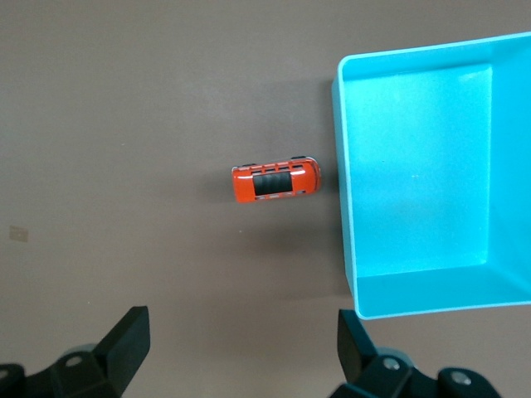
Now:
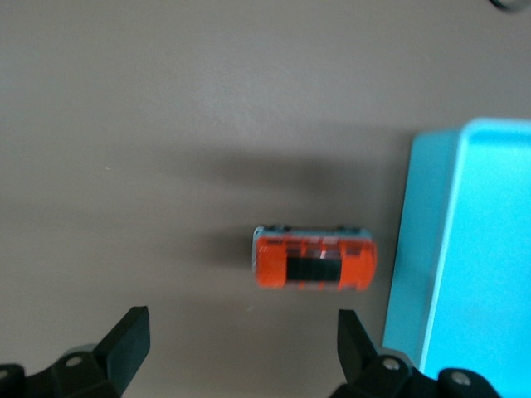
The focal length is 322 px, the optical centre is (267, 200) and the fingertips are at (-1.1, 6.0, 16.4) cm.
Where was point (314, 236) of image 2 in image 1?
[271, 164]
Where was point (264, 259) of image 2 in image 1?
[238, 183]
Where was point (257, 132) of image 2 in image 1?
[221, 99]
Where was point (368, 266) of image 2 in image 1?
[311, 176]
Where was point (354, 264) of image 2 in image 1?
[300, 175]
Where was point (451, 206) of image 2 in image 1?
[344, 125]
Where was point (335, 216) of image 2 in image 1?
[288, 151]
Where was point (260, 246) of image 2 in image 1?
[234, 175]
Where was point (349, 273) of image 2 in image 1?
[298, 183]
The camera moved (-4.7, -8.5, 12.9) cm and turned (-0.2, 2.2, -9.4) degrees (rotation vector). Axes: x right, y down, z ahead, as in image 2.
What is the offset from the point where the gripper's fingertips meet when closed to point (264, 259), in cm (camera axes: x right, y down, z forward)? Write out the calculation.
Same point in image 1: (238, 183)
Lens distortion: small
With the camera's turn undone = (238, 183) rotated by (0.2, -2.2, 9.4) degrees = (229, 176)
Shift in y = 176 - 259 = -83 px
Pixels from centre = 176 - 200 = -24 px
Depth = (focal length * move down - pixels from centre * move ahead) / shift = (322 * (-8.5) - (-24) * 12.9) / (-83) = (-2737 - (-309.6)) / (-83) = -2427.4 / (-83) = 29.2 cm
Right of the camera = (x - centre x) * depth / focal length = (264 - 267) * 29.2 / 322 = -0.3 cm
Down from the camera = (y - centre y) * depth / focal length = (259 - 200) * 29.2 / 322 = 5.4 cm
From the fingertips = (right, down, depth) - fingertips = (-0.3, 5.4, 29.2) - (-1.1, 6.0, 16.4) = (0.8, -0.6, 12.8) cm
Would the fingertips close on that exact spot? no
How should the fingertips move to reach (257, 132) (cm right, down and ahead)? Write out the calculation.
Same point in image 1: (221, 99)
Lens distortion: small
With the camera's turn undone = (221, 99) rotated by (0.2, -2.2, 9.4) degrees = (226, 90)
Shift in y = 90 - 132 = -42 px
Pixels from centre = 90 - 200 = -110 px
Depth = (focal length * move down - pixels from centre * move ahead) / shift = (322 * (-8.5) - (-110) * 12.9) / (-42) = (-2737 - (-1419)) / (-42) = -1318 / (-42) = 31.4 cm
Right of the camera = (x - centre x) * depth / focal length = (257 - 267) * 31.4 / 322 = -1.0 cm
Down from the camera = (y - centre y) * depth / focal length = (132 - 200) * 31.4 / 322 = -6.6 cm
From the fingertips = (right, down, depth) - fingertips = (-1.0, -6.6, 31.4) - (-1.1, 6.0, 16.4) = (0.1, -12.6, 15.0) cm
Would the fingertips close on that exact spot? no
